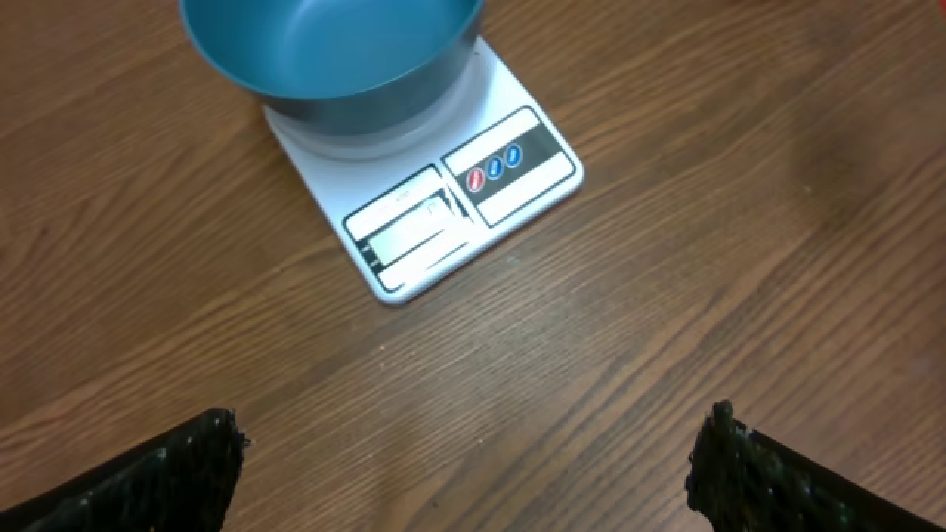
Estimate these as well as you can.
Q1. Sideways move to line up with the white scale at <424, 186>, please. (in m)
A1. Left 0.030 m.

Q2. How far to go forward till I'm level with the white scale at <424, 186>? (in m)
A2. About 0.219 m.

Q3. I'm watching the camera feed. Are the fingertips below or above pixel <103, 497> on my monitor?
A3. Above.

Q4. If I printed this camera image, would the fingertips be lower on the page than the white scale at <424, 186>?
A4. Yes.

